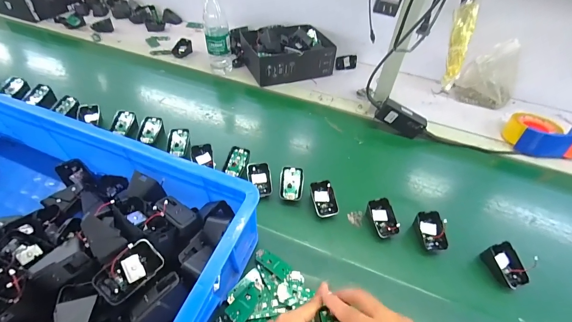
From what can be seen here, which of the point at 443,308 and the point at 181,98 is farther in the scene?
the point at 181,98

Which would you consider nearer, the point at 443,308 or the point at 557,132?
the point at 443,308

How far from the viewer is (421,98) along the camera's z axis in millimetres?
808

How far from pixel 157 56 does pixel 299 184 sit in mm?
687

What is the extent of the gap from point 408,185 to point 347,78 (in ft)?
1.202

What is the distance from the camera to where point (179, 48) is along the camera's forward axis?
922mm

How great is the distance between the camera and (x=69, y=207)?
0.487m

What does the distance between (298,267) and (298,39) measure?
2.188 ft

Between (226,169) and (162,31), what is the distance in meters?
0.762

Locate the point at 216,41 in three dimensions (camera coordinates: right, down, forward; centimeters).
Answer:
(-19.1, -33.0, 77.8)

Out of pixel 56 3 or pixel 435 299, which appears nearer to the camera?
pixel 435 299

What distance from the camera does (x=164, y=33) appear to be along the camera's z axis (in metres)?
1.036

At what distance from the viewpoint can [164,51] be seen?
0.933m

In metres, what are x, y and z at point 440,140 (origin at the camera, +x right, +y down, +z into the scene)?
(0.394, -0.051, 0.718)

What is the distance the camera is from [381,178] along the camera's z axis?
0.737 meters

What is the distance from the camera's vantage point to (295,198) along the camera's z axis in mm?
549

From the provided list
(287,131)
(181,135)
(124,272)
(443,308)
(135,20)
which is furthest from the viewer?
(135,20)

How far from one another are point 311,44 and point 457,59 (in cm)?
67.5

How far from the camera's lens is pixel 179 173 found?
1.387ft

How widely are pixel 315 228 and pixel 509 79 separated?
26.81 inches

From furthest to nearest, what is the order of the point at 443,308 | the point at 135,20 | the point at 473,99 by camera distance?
the point at 135,20 → the point at 473,99 → the point at 443,308

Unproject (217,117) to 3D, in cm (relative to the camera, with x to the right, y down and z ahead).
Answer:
(-17.7, -11.4, 73.2)

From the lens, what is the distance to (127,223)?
37.5 cm
